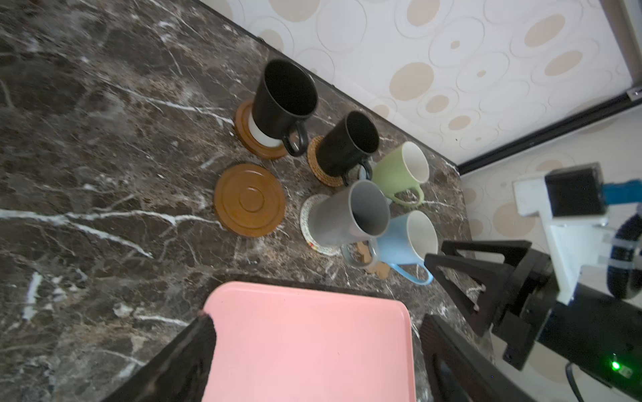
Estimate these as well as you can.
1. Determine whether the point at x=97, y=63 is located at a distance greater than 20 cm from the camera. True or false?
True.
2. Estimate the camera's range to the point at x=172, y=288. In centimetres, please.
27.0 cm.
3. Of the two, the point at x=382, y=22 and the point at x=264, y=311, which is closest to the camera?
The point at x=264, y=311.
4. Can you tell how far the point at x=380, y=191 is from the camera? In centimetres, please.
34.2 cm.
5. Measured from the camera, is the point at x=420, y=258 farther than the point at x=252, y=317? True or false?
True.
